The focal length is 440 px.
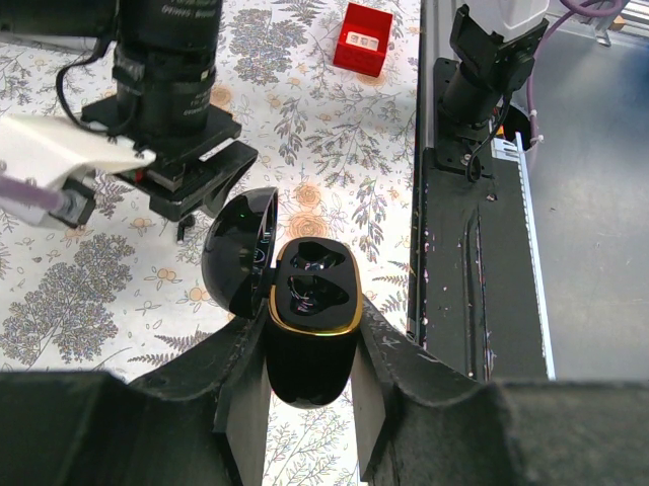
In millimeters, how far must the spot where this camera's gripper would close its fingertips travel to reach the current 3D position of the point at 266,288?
41

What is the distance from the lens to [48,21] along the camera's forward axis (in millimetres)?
197

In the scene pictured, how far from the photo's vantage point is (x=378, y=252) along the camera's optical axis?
1.463 ft

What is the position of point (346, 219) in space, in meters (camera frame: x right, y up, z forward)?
(0.023, 0.025, 0.460)

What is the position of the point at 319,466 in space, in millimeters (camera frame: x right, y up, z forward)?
(-4, -175, 338)

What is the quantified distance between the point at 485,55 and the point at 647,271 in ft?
0.995

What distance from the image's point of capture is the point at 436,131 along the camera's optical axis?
53.9 centimetres

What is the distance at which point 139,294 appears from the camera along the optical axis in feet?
1.251

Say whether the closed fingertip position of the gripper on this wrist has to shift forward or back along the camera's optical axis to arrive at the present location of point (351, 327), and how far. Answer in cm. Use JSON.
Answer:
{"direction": "back", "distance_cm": 4.9}

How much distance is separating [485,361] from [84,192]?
13.95 inches

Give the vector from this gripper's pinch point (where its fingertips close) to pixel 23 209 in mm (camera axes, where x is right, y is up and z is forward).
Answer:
(-148, 38, 68)

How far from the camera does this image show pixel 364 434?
0.317 feet

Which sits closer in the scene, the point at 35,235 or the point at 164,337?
the point at 164,337

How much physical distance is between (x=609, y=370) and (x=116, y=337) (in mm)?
457

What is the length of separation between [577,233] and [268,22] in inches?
18.95

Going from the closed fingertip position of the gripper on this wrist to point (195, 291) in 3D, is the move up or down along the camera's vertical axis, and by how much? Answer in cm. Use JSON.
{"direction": "down", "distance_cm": 2.3}

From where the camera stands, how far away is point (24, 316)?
1.165ft

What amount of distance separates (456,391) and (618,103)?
2.418 ft

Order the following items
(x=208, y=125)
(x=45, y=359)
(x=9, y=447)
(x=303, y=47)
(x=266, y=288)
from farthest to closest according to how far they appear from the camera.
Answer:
(x=303, y=47) > (x=45, y=359) > (x=208, y=125) > (x=266, y=288) > (x=9, y=447)

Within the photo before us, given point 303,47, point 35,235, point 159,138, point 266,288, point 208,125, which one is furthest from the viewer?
point 303,47

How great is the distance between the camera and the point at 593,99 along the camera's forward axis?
636 mm

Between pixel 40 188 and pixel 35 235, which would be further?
pixel 35 235

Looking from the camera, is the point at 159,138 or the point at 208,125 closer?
the point at 159,138

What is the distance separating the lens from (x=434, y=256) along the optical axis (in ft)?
1.492

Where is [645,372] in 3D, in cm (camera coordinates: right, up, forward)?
(31.5, -12.7, 42.7)

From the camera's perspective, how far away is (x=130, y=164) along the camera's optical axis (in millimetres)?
247

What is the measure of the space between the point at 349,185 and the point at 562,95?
376 mm
